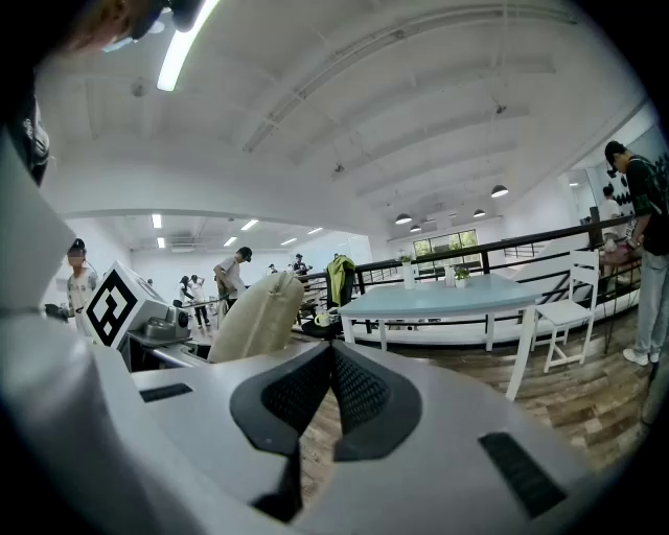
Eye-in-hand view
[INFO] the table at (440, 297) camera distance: 0.87 m.
